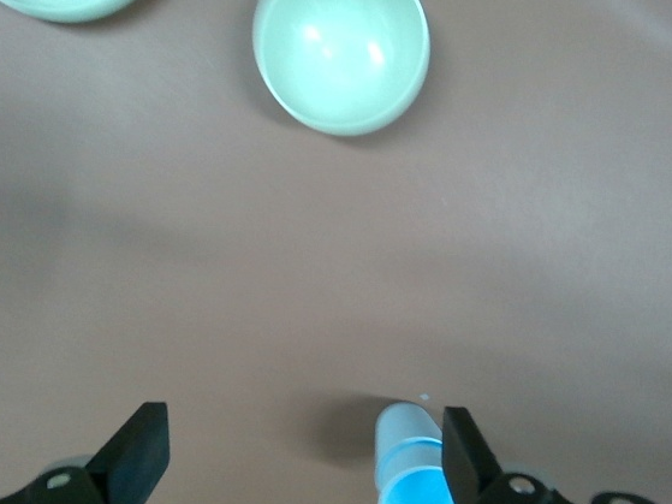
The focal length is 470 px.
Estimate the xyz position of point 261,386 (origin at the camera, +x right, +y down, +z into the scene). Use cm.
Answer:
(-7.6, 13.7, 47.1)

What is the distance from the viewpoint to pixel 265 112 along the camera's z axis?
424 millimetres

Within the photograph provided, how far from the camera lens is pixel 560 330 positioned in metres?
0.467

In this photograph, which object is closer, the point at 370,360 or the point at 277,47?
the point at 277,47

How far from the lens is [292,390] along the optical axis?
472mm

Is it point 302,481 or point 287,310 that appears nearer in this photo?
point 287,310

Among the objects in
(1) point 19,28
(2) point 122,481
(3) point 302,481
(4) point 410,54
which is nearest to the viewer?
(2) point 122,481

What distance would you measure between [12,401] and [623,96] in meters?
0.664

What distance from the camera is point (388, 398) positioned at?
1.563 ft

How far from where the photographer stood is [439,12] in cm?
41.2

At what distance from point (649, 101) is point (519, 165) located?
0.132 meters

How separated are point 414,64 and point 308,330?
0.260 meters

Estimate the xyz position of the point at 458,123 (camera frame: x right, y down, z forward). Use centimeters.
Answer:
(11.3, -11.8, 42.9)

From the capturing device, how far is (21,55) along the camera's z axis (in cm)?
41.0

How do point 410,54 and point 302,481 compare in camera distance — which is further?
point 302,481

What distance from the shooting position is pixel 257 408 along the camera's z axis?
18.69 inches

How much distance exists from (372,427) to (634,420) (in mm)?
278

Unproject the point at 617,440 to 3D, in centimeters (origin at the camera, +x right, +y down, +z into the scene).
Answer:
(30.0, 20.1, 49.1)

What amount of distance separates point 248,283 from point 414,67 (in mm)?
244

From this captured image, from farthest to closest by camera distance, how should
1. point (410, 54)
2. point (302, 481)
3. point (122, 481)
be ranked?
point (302, 481) > point (410, 54) > point (122, 481)

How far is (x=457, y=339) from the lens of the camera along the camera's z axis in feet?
1.531

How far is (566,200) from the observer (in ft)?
1.457

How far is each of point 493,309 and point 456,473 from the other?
0.351m
